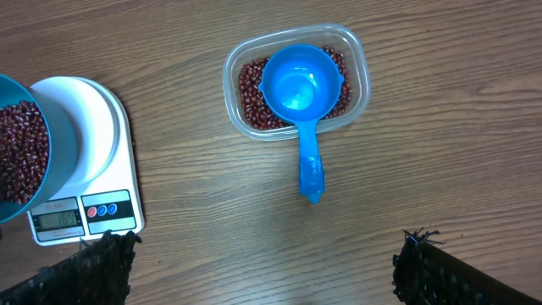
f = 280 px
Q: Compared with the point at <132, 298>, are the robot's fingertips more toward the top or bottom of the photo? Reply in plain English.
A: The robot's fingertips are closer to the top edge than the point at <132, 298>.
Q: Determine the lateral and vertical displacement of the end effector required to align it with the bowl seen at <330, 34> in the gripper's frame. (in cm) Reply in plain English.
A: It's 6.8 centimetres right and 6.3 centimetres up in the gripper's frame.
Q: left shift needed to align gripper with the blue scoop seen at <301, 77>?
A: no
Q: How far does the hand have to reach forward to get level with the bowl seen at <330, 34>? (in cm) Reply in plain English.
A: That'd be 26.3 centimetres.
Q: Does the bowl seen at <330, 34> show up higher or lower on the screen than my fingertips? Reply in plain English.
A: The bowl seen at <330, 34> is higher in the picture.
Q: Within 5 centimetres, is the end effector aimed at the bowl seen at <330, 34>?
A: no
